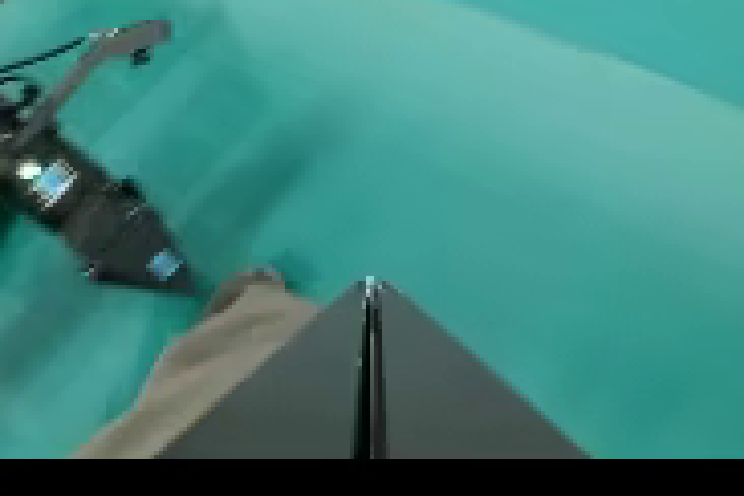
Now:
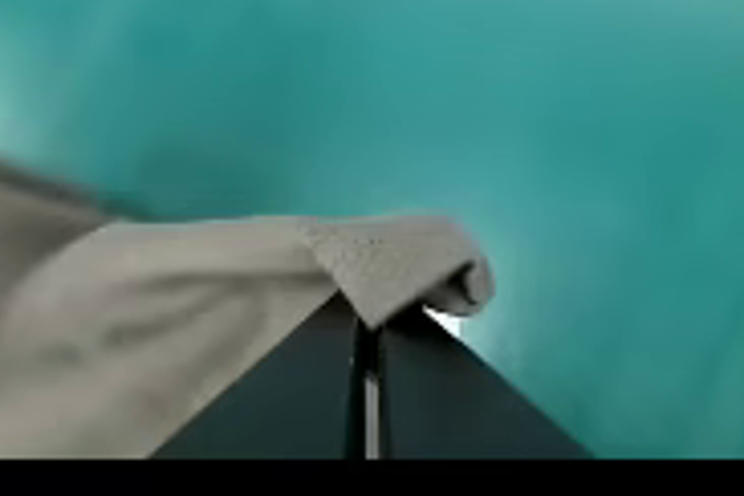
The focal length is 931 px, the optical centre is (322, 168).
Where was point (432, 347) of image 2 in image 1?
on the gripper
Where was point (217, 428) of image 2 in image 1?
on the gripper
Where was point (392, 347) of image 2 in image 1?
on the gripper
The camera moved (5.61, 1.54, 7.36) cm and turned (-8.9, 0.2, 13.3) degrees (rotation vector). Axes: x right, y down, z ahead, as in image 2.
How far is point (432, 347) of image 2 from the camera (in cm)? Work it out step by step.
Match in image 1: it moves with the camera, so can't triangulate
Depth ~ 13.4 cm
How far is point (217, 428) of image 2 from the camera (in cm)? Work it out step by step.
Match in image 1: it moves with the camera, so can't triangulate
Depth ~ 11.1 cm
